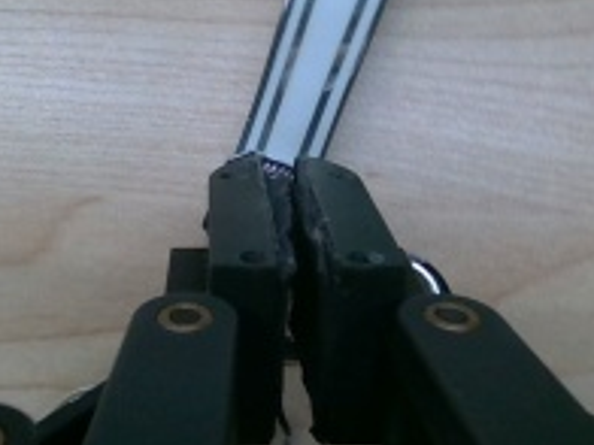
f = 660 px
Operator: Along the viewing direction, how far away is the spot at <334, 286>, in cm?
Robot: 7.4 centimeters
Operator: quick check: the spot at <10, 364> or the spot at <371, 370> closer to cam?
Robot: The spot at <371, 370>
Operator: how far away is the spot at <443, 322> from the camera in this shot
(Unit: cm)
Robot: 7.4 centimeters
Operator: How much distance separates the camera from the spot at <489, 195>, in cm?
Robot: 12.8 centimeters
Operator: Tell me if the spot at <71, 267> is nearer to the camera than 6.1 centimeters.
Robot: No
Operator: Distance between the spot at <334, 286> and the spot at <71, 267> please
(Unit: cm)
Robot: 6.9 centimeters
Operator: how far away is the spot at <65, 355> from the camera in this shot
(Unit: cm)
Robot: 12.3 centimeters
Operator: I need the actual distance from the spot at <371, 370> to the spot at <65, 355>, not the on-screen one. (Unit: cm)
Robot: 7.0 centimeters
